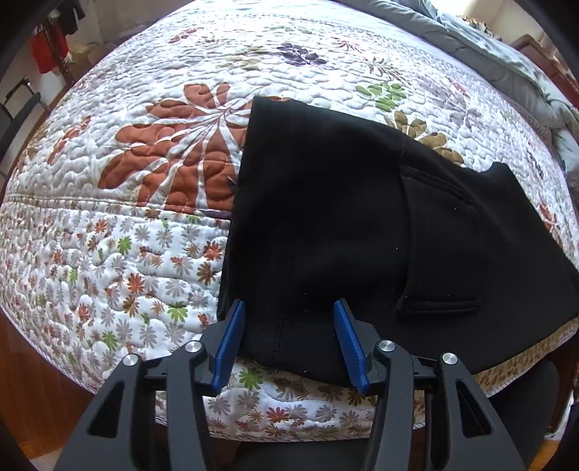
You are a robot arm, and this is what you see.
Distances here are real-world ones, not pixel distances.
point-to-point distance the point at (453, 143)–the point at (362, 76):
15.1 centimeters
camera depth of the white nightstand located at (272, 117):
no white nightstand in view
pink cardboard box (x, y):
not in this picture
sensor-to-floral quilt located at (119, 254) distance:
12.5 centimeters
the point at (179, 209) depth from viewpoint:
14.4 centimeters
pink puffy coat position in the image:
pink puffy coat not visible
